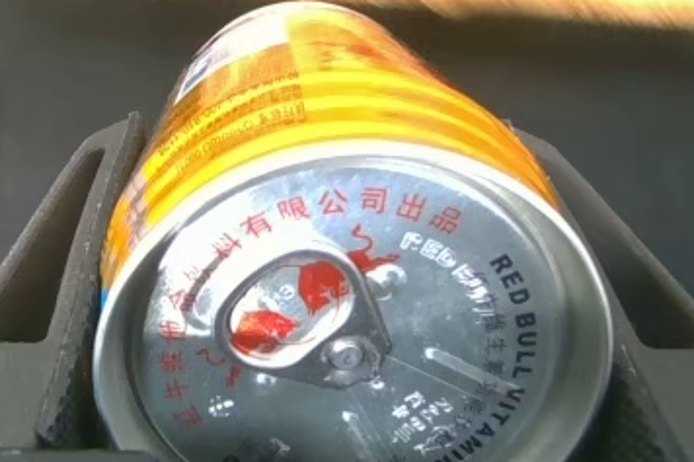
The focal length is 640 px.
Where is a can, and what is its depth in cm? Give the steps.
Location: (353, 336)
Opposite edges: (104, 252), (593, 262)
Size in the image = √((593 - 104)² + (262 - 252)²) = 489 px
True size ≈ 6.4 cm
Depth = focal length × true size / size in the image = 640 × 6.4 / 489 = 8.4 cm
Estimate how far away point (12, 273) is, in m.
0.09
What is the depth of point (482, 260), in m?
0.08
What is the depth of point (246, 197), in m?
0.08
